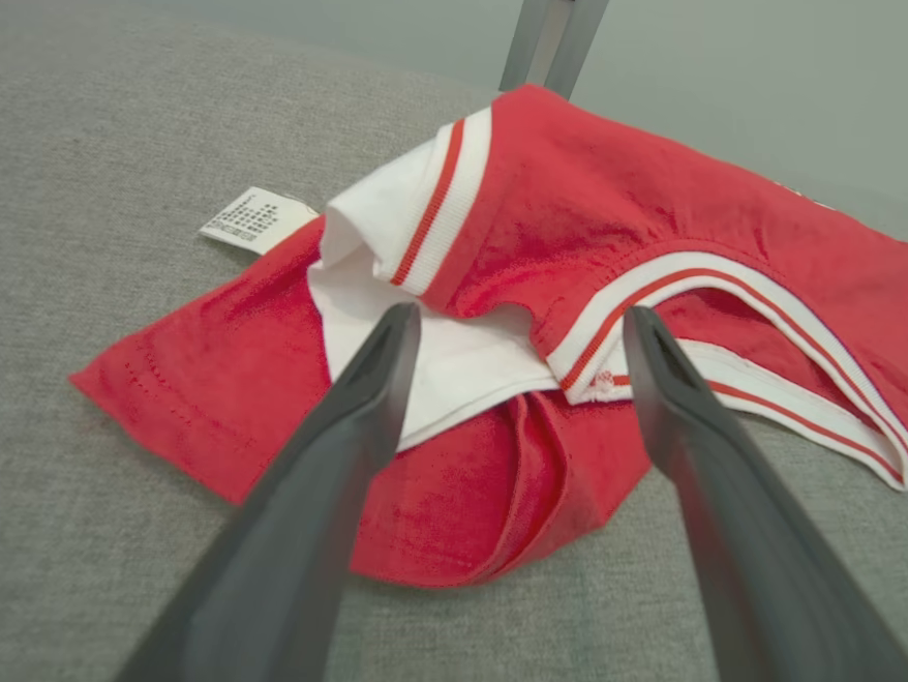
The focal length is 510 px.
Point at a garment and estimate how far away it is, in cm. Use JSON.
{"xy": [670, 249], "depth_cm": 18.9}
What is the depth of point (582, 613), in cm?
12.7
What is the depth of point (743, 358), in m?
0.195
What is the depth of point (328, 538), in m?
0.065
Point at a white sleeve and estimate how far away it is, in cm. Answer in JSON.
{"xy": [453, 352], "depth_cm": 15.3}
